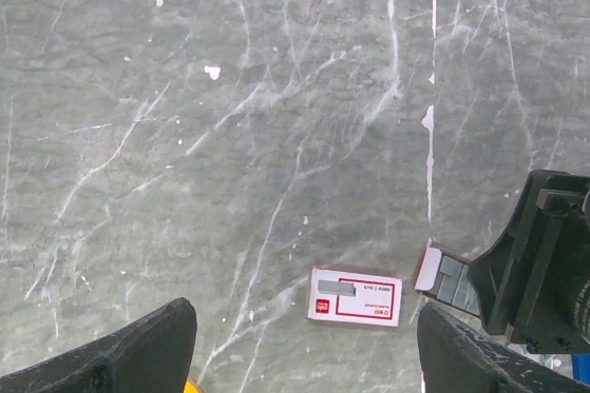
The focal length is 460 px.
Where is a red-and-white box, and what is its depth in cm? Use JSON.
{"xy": [354, 297], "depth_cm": 33.6}
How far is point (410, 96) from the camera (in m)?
0.38
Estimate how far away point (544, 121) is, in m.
0.40
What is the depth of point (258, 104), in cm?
35.6
